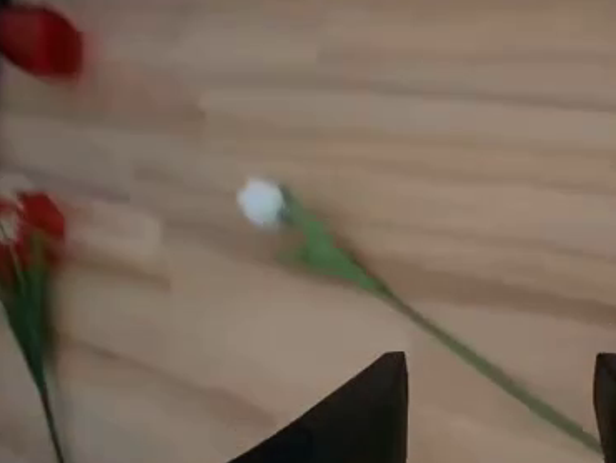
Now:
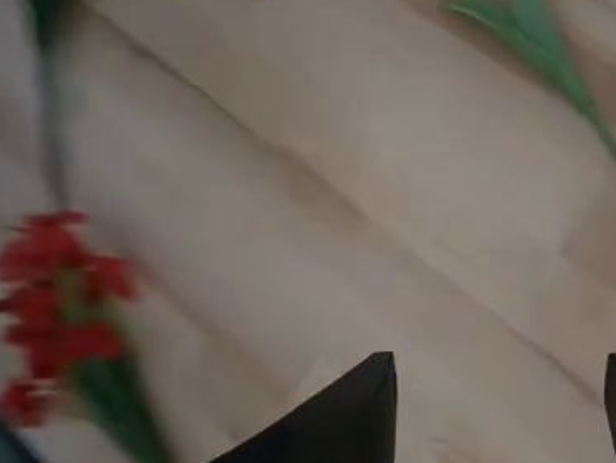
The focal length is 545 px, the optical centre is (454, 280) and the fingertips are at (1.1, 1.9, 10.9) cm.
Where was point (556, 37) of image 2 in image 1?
[343, 254]
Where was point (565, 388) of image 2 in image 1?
out of view
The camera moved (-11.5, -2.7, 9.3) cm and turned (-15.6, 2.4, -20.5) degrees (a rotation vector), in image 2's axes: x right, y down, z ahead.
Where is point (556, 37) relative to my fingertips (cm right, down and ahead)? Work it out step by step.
In image 1: (343, 254)
Lens distortion: small
Corrected for the turn = (343, 254) rotated by (15.6, -2.4, 20.5) degrees = (357, 56)
Parallax in x = 357 - 556 = -199 px
Pixels from centre = 357 - 454 = -97 px
Depth = (focal length · move right - pixels from centre · move ahead) / parallax = (545 · (-11.5) - (-97) · 9.3) / (-199) = (-6267.5 - (-902.1)) / (-199) = -5365.4 / (-199) = 27.0 cm
Right of the camera = (x - centre x) · depth / focal length = (556 - 454) · 27.0 / 545 = 5.1 cm
Down from the camera = (y - centre y) · depth / focal length = (37 - 280) · 27.0 / 545 = -12.0 cm
Offset = (right, down, depth) - fingertips = (5.1, -12.0, 27.0) - (1.1, 1.9, 10.9) = (4.0, -13.9, 16.1) cm
Between the fingers? no
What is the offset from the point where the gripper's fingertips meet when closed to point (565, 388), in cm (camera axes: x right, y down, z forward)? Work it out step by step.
In image 1: out of view, so can't triangulate
Estimated depth ≈ 29.0 cm
Right of the camera = (x - centre x) · depth / focal length = (565 - 454) · 29.0 / 545 = 5.9 cm
Down from the camera = (y - centre y) · depth / focal length = (388 - 280) · 29.0 / 545 = 5.7 cm
Offset = (right, down, depth) - fingertips = (5.9, 5.7, 29.0) - (1.1, 1.9, 10.9) = (4.8, 3.8, 18.1) cm
Between the fingers? no
